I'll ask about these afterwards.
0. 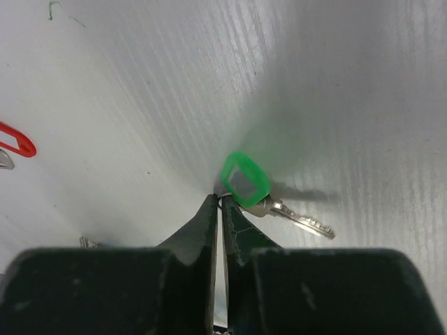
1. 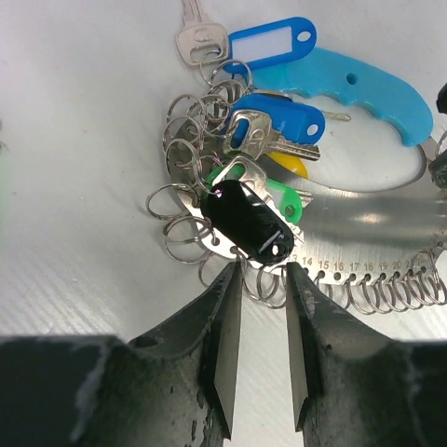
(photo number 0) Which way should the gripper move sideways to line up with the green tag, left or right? Right
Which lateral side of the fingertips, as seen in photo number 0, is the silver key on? Right
